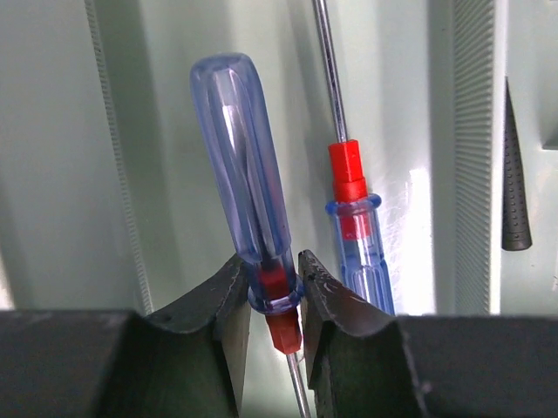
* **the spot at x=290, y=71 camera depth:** 0.143 meters
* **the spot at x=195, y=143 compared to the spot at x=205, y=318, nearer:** the spot at x=205, y=318
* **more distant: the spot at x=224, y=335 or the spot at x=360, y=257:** the spot at x=360, y=257
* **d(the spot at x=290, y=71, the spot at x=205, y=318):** 0.110 meters
